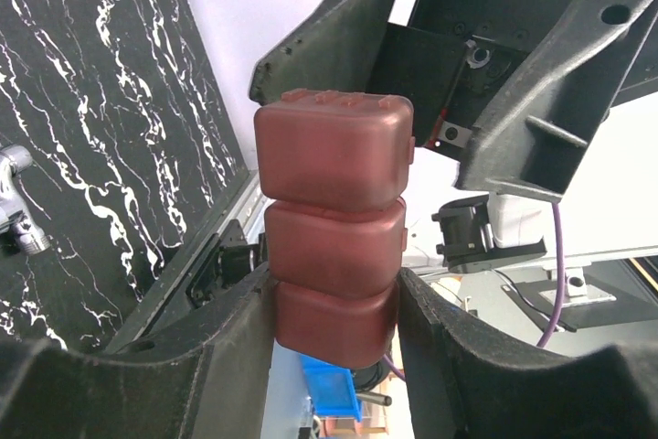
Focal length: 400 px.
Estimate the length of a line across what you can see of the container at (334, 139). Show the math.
True size ≈ 3.2 cm
Opposite edges: (327, 208), (337, 91)
Size in pixels = √((337 - 327)² + (208 - 91)²) = 117 px
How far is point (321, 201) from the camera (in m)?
0.106
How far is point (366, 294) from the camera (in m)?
0.114
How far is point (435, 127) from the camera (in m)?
0.184
